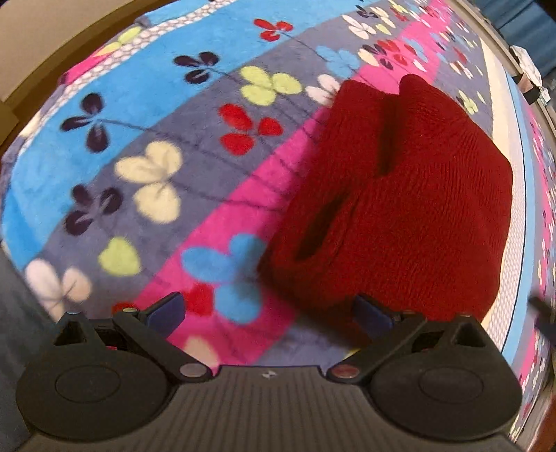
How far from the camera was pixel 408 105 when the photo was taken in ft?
0.661

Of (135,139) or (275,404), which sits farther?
(135,139)

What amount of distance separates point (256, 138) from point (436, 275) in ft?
0.644

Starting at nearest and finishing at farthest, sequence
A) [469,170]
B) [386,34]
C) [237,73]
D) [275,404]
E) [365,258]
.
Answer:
[275,404], [365,258], [469,170], [237,73], [386,34]

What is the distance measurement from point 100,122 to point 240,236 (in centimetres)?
17.8

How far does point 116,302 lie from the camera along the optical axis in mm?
182

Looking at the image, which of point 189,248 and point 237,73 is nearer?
point 189,248

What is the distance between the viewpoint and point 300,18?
0.292 meters

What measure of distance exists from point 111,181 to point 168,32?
205 millimetres

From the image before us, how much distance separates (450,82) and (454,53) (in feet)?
0.739

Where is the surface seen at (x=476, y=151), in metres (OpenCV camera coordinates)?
(0.210, -0.083, 0.192)

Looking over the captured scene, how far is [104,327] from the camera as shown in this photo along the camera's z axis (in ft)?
0.262

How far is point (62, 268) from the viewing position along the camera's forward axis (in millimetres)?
170

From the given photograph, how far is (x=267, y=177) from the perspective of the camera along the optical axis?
8.97 inches

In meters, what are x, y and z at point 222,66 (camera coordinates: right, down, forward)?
(-0.053, -0.181, 0.237)

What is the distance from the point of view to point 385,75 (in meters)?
0.317

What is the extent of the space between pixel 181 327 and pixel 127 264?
0.068 m

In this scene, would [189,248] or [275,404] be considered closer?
[275,404]

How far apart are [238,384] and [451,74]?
68.8 cm

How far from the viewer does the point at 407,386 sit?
49 millimetres

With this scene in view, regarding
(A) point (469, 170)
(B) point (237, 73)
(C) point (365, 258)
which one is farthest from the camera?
(B) point (237, 73)

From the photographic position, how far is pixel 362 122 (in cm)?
22.9

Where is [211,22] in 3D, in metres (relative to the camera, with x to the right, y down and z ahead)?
(-0.077, -0.271, 0.246)
